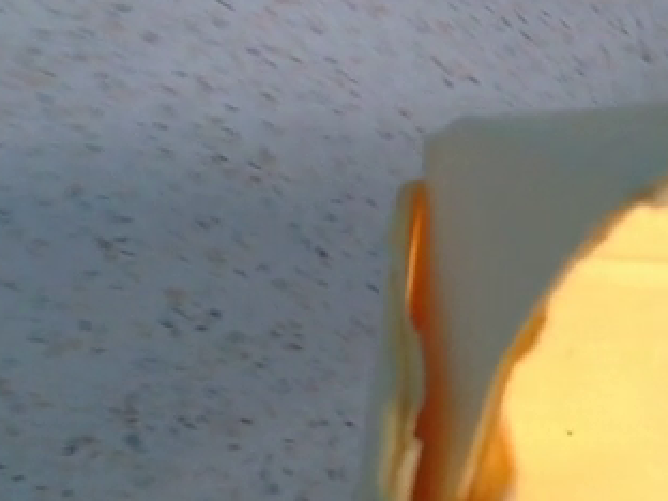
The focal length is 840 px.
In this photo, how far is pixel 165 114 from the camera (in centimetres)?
20.7

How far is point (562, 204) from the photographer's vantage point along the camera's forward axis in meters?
0.054

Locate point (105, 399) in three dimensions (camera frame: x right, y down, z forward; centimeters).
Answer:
(-4.6, 3.0, 16.7)

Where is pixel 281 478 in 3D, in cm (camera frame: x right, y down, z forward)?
(-1.1, 4.6, 16.7)

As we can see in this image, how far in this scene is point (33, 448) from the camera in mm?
158

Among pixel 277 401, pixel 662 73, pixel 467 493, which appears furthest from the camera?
pixel 662 73

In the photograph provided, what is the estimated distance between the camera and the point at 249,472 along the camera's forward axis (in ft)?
0.546

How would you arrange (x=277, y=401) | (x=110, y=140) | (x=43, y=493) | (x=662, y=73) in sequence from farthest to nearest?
(x=662, y=73), (x=110, y=140), (x=277, y=401), (x=43, y=493)

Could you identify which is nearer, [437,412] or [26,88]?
[437,412]

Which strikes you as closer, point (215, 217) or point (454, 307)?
point (454, 307)

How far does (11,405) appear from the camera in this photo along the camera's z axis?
0.161 m

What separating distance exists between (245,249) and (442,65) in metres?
0.087

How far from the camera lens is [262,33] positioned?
229mm

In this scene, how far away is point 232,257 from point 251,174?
2.4 cm

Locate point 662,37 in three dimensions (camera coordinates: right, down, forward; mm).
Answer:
(107, -69, 275)

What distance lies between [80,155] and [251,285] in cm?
5.0

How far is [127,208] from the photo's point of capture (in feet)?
0.625

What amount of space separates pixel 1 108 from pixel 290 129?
6.9 cm

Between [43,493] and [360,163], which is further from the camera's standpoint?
[360,163]

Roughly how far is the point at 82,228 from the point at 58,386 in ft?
0.123

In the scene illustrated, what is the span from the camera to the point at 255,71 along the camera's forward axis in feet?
0.726

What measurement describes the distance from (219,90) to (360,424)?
0.093m

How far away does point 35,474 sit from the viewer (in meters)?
0.156
